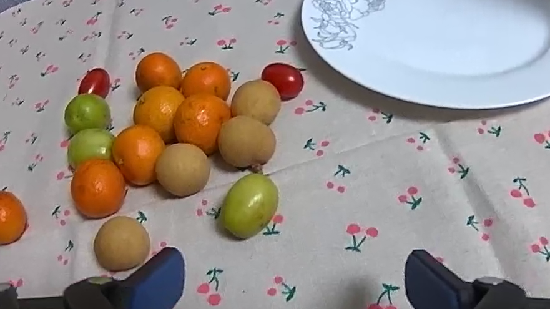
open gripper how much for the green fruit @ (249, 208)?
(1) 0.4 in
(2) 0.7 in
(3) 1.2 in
3
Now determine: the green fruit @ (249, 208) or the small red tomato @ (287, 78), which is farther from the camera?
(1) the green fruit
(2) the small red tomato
2
